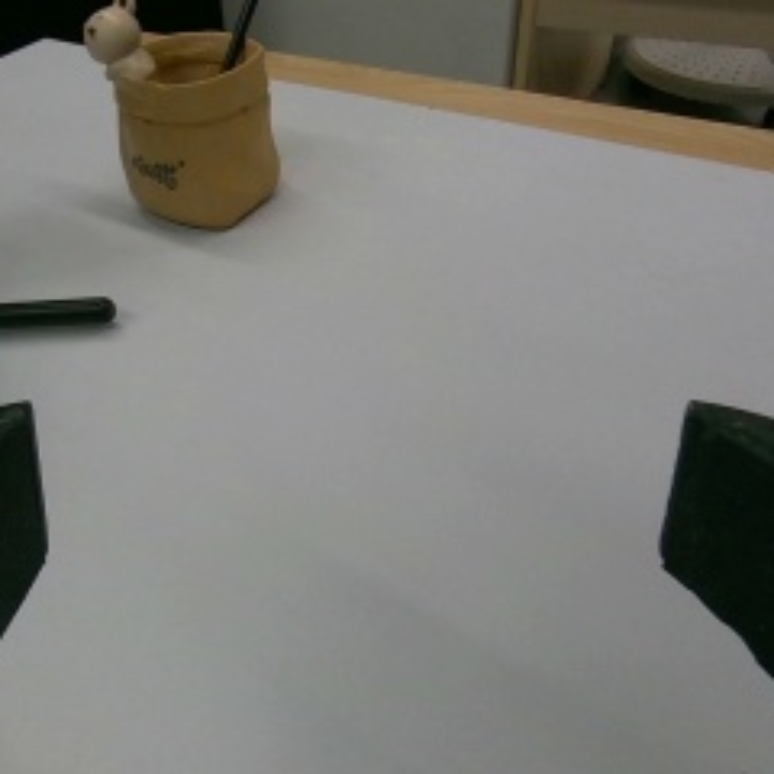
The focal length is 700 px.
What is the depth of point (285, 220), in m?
0.369
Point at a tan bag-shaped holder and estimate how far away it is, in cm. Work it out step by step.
Position in the image: (198, 146)
Edge pixels: (119, 143), (269, 121)
Size in pixels = √((269 − 119)² + (143 − 121)²) = 152 px
Real size ≈ 7.7 cm
Depth = focal length × real size / size in pixels = 700 × 7.7 / 152 = 35.5 cm
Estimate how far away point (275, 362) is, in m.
0.287
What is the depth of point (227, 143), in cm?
33.9
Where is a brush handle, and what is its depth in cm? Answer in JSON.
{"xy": [75, 311], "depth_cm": 31.1}
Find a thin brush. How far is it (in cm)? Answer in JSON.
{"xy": [230, 53], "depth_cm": 34.7}
